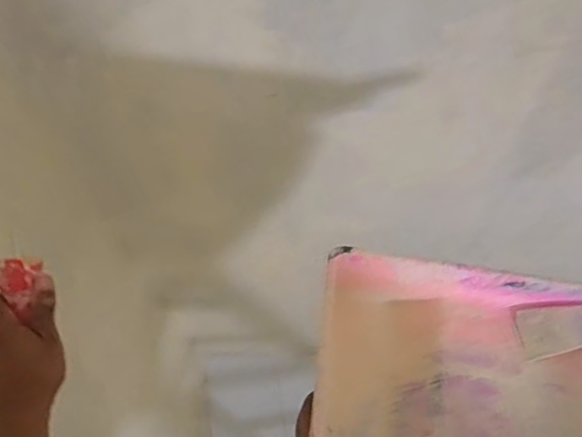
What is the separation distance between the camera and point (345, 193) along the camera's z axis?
41.92 inches

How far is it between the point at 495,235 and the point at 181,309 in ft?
3.58

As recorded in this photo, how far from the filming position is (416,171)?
3.461 ft

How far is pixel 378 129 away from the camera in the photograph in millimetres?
988

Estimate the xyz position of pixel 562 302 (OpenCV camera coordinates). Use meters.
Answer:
(0.262, 0.080, 0.521)

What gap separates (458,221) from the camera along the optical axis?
1120mm

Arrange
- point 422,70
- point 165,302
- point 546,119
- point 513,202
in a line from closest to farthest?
point 422,70 → point 546,119 → point 513,202 → point 165,302

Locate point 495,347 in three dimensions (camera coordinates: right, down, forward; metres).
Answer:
(0.194, 0.122, 0.515)

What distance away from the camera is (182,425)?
186.7 cm

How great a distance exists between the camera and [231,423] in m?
2.32

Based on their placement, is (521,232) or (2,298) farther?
(521,232)

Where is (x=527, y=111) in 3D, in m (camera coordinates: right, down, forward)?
(0.406, -0.182, 0.957)

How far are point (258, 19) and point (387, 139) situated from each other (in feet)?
1.06

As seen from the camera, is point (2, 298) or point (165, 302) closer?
point (2, 298)

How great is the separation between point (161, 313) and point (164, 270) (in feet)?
0.81

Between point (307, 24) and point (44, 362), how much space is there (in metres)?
0.54

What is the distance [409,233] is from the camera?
1.12m

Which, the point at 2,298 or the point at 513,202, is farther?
the point at 513,202

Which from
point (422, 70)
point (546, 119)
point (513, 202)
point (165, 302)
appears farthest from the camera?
point (165, 302)

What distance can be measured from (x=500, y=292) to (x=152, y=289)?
4.331ft

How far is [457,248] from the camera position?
45.21 inches

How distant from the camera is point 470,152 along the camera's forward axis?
40.42 inches

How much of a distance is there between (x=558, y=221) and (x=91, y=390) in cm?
101.2
